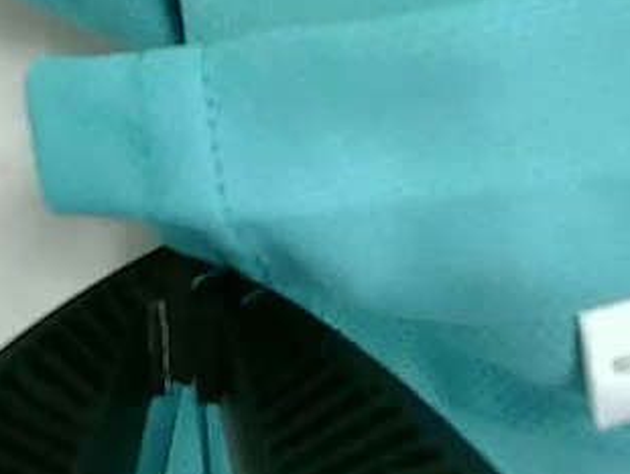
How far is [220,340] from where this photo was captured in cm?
11.7

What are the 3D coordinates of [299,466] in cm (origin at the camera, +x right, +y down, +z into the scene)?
(-0.2, 2.3, 9.4)

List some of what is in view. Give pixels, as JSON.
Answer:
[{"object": "teal shirt", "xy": [405, 23]}]

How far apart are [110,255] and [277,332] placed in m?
0.051

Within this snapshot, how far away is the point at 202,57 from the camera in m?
0.112

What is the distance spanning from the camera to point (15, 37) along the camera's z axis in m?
0.138

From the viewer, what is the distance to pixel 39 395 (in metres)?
0.100

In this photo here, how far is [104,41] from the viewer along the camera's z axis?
0.457ft

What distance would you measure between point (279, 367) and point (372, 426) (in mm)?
14

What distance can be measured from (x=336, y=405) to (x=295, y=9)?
0.177 ft

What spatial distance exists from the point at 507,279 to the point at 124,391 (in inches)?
2.02

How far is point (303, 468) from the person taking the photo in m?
0.094

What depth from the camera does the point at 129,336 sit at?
11.2 cm

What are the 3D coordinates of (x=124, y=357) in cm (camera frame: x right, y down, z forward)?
(-2.2, 1.4, 10.8)

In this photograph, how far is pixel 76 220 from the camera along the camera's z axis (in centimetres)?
15.1
